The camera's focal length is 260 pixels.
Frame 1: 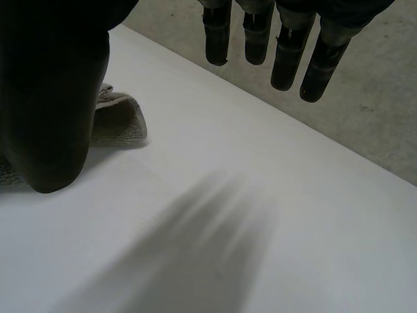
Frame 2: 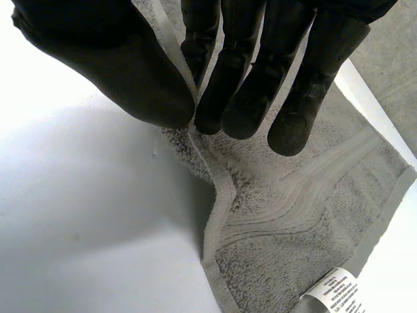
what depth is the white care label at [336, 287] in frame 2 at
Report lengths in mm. approximately 166 millimetres
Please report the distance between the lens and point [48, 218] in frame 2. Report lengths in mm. approximately 107 millimetres
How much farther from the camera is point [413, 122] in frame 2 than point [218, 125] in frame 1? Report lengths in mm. 87 millimetres
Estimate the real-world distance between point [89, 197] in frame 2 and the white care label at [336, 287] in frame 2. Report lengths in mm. approximately 161 millimetres
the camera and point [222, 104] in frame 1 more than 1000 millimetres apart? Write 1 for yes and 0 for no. 0
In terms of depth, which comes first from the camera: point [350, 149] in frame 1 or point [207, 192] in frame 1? point [207, 192] in frame 1
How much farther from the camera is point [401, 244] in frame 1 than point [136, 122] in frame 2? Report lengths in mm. 200 millimetres
